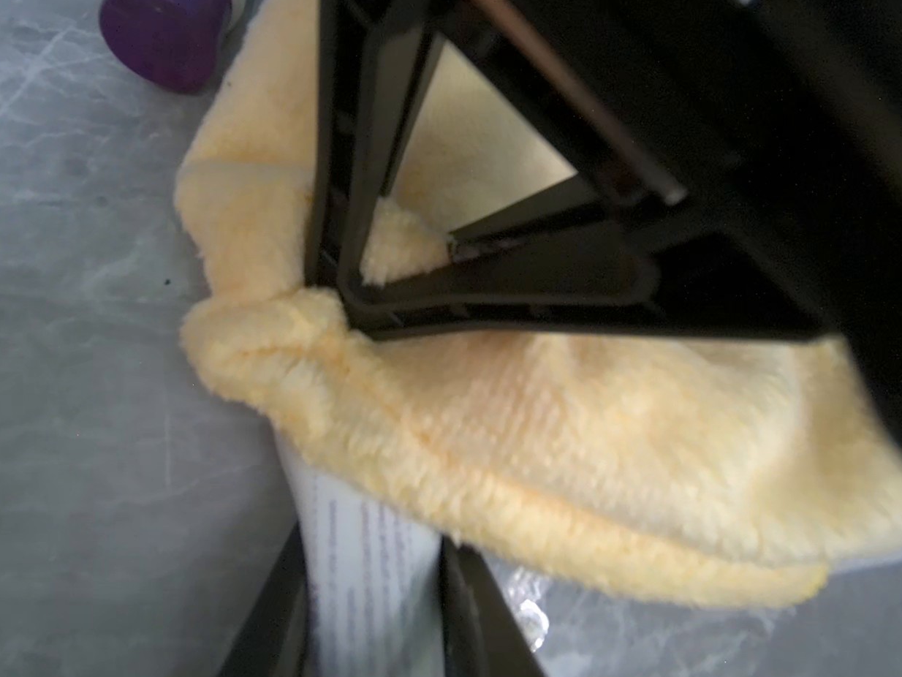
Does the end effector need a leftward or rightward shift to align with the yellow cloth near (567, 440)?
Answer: Right.
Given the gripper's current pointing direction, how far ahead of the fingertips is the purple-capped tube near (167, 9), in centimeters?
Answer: Roughly 5.9 cm.
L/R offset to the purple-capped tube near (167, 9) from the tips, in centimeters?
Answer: 4.8 cm left.
